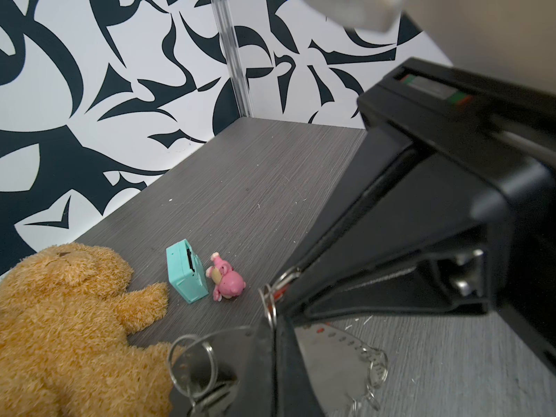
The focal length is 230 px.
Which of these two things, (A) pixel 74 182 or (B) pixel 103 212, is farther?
(B) pixel 103 212

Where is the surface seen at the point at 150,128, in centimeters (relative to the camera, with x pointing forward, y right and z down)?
(58.5, -32.8, -19.4)

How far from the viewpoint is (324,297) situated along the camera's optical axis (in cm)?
8.8

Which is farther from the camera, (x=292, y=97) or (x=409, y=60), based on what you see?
(x=292, y=97)

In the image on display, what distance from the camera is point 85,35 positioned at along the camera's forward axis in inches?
17.27

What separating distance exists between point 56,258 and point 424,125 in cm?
38.5

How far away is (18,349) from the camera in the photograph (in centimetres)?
22.1

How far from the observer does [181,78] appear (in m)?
0.620

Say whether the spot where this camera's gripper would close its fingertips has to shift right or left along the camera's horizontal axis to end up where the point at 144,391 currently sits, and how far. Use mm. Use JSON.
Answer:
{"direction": "left", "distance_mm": 105}

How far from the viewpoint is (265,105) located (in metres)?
0.791

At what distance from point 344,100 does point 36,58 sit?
662 millimetres

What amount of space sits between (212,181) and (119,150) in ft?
0.771

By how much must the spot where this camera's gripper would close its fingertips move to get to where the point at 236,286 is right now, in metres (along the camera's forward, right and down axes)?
(0.214, -0.052, 0.049)

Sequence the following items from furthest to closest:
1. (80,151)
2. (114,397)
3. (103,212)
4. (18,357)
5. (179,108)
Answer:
(179,108) → (103,212) → (80,151) → (18,357) → (114,397)

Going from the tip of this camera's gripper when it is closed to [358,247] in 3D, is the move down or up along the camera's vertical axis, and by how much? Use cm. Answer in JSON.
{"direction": "up", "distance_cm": 3.6}

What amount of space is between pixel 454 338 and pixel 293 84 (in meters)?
0.659

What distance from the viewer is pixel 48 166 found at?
44.3cm

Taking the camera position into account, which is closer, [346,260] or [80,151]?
[346,260]

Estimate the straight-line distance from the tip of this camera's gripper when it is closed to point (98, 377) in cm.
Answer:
21.7

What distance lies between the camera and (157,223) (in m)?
0.466

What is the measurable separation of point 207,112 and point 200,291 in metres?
0.566

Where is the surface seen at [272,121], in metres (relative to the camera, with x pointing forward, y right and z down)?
(0.717, -0.017, -0.254)

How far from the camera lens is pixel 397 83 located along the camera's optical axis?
0.090m

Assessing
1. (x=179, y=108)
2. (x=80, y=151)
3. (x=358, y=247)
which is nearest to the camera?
(x=358, y=247)

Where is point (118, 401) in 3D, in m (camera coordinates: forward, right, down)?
(0.189, -0.128, 0.144)

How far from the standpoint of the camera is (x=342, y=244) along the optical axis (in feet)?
0.260

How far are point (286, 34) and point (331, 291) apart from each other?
70.5 centimetres
